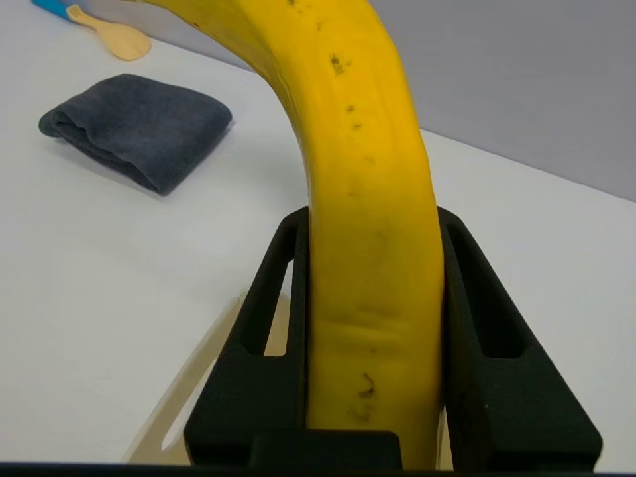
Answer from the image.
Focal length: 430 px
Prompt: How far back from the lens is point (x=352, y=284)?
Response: About 82mm.

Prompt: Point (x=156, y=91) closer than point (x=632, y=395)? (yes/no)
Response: No.

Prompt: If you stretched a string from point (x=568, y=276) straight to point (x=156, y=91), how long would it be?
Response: Best guess: 380mm.

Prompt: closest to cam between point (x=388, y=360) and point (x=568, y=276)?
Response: It's point (x=388, y=360).

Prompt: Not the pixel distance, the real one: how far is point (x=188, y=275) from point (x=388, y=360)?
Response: It comes to 264mm.

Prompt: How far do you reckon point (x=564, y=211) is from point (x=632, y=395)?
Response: Close to 156mm.

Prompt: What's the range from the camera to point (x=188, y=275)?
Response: I'd estimate 323mm.

